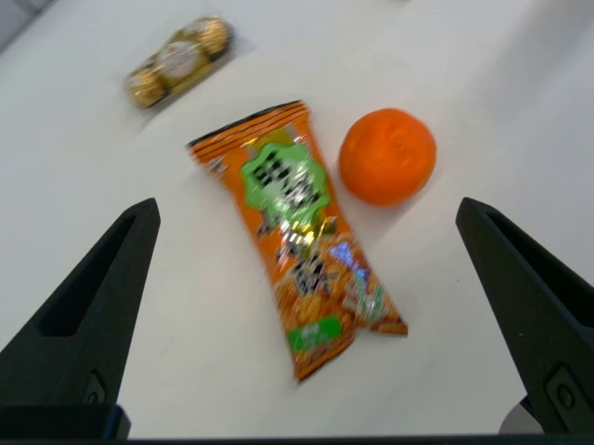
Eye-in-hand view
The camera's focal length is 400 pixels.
distance from camera to the bag located at (x=302, y=235) in cm?
It's roughly 30.9 centimetres from the lens.
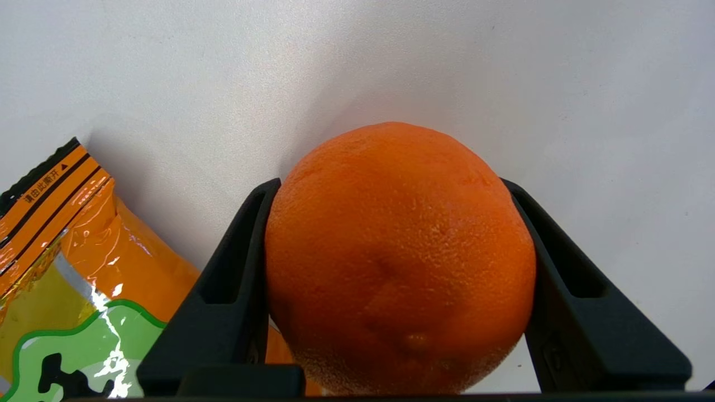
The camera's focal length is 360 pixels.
distance from camera to the long orange snack bag located at (x=61, y=262) in cm?
It's roughly 11.0 centimetres from the lens.
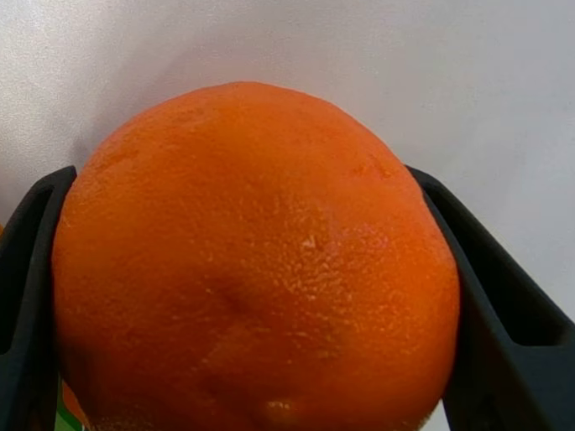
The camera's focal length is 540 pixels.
distance from camera to the orange located at (x=254, y=284) in cm?
It's roughly 7.3 centimetres from the lens.
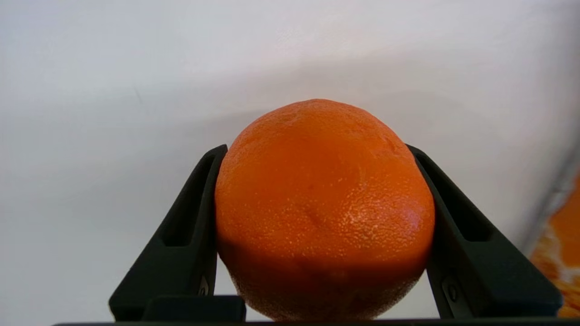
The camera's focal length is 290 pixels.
distance from camera to the orange located at (x=324, y=208) in cm?
It's roughly 7.2 centimetres from the lens.
